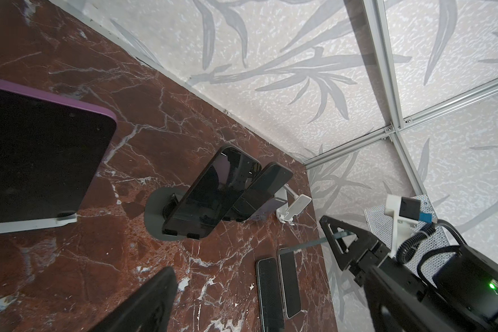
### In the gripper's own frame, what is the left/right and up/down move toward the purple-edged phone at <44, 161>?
left by 17.8 cm / up by 2.5 cm

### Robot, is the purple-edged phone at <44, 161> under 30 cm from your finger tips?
yes

